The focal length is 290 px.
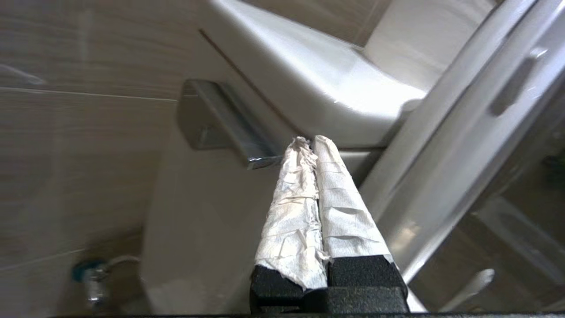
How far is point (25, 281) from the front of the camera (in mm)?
505

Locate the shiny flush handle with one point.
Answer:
[220,119]

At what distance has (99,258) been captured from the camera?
55.6 centimetres

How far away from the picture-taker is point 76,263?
538 millimetres

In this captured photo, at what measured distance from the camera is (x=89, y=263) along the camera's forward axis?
1.811 feet

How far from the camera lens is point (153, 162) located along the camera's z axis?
0.465 m

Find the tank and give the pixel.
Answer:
[309,75]
